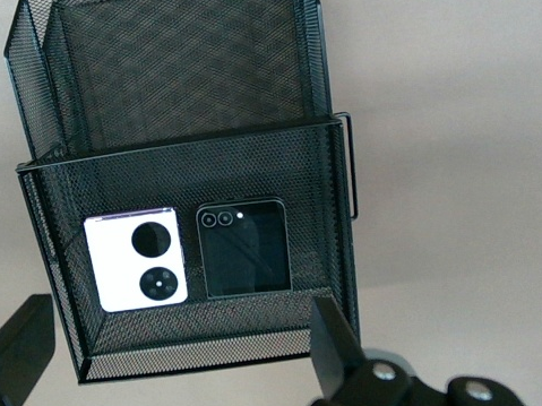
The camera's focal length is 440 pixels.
Would pushing the black flip phone at 243,250 away from the lilac-white phone at 136,259 send it rightward in this image?
(A) no (B) yes
Answer: B
Suppose the lilac-white phone at 136,259 stays put and the black flip phone at 243,250 is blown away from it. Would the black flip phone at 243,250 drift to the right in the photo?
(A) yes (B) no
Answer: A
